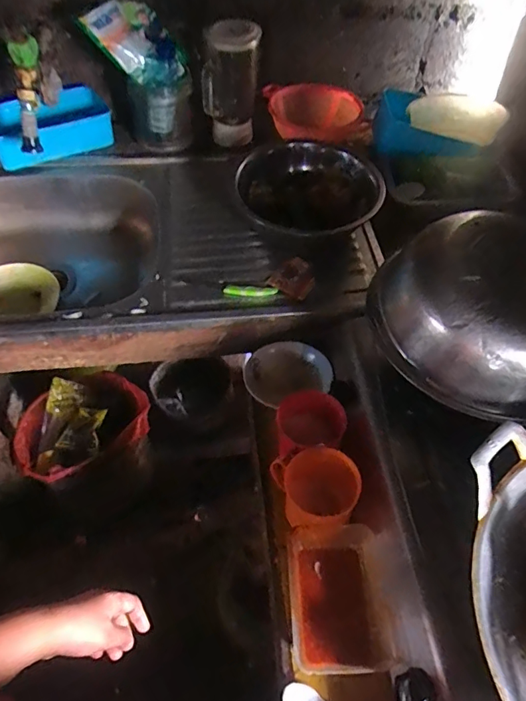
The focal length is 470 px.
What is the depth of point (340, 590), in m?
0.607
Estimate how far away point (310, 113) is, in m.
1.147
